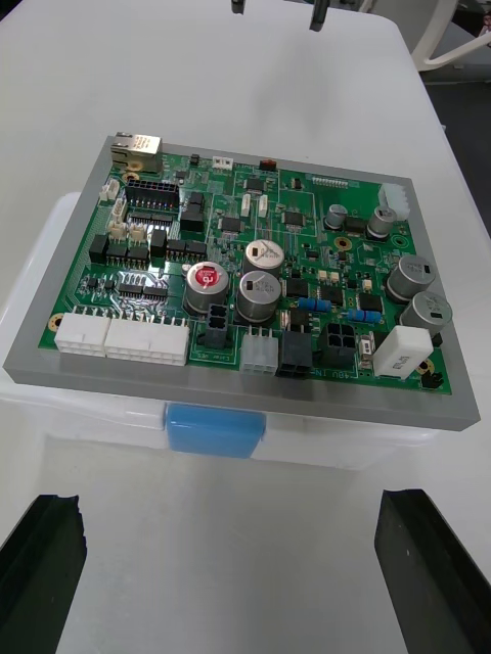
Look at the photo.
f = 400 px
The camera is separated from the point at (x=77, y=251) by 19.1cm.
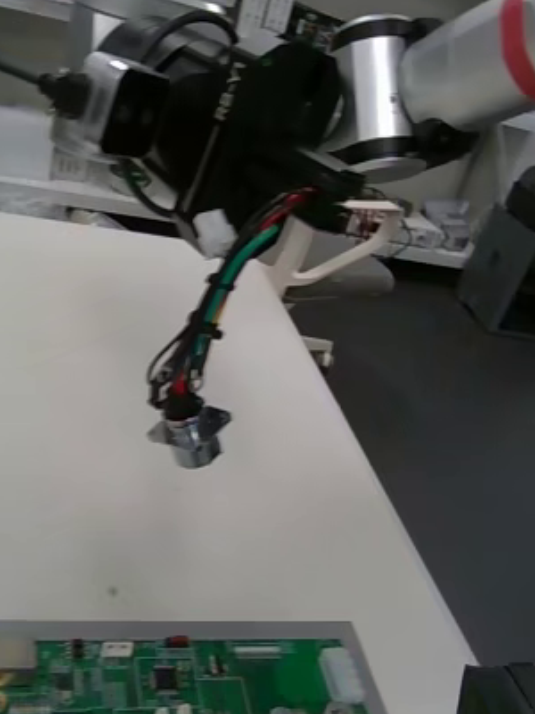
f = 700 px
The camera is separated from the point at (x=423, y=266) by 397.5cm.
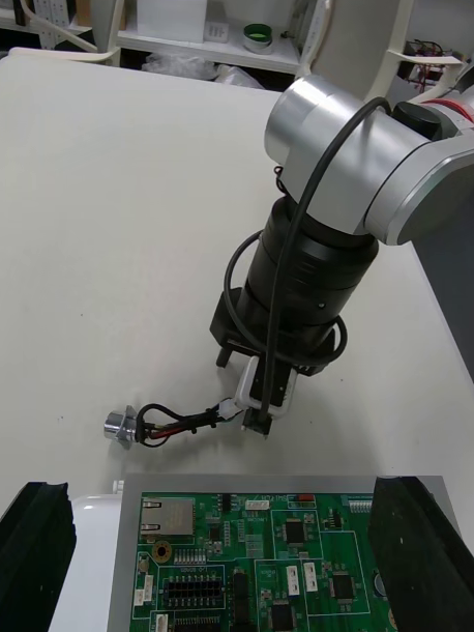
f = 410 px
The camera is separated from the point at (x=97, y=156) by 64.0cm.
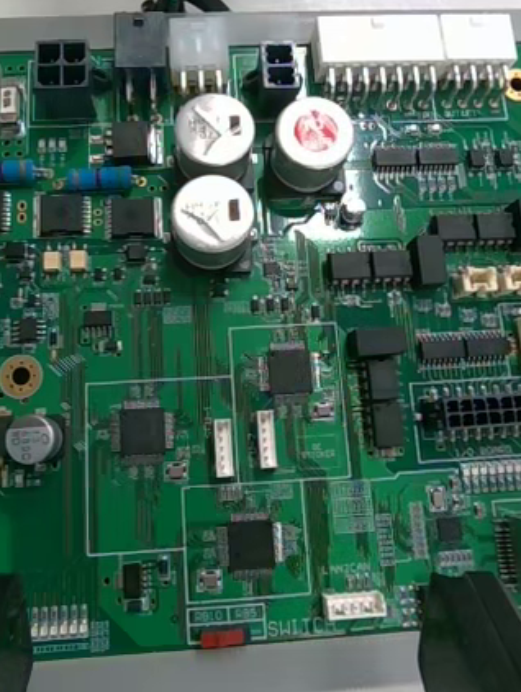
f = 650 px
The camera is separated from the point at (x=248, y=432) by 14.4cm.
